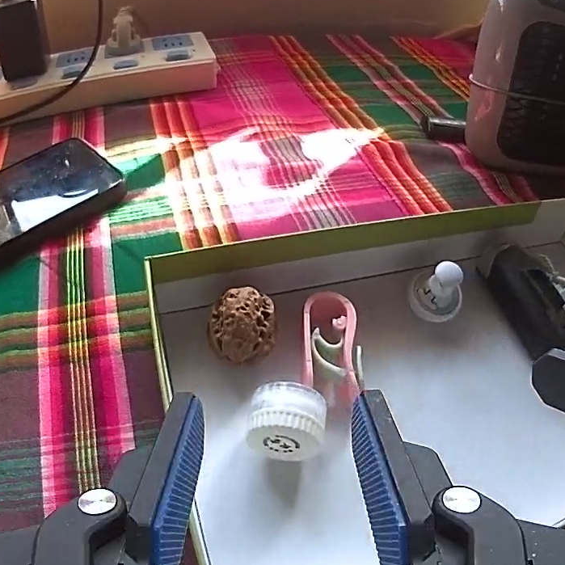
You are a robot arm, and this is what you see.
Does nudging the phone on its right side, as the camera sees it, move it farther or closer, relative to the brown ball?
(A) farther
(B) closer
(A)
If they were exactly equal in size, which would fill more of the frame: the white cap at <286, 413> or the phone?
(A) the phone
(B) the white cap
(B)
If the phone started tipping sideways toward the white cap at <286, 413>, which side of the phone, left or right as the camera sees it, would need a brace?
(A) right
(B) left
(A)
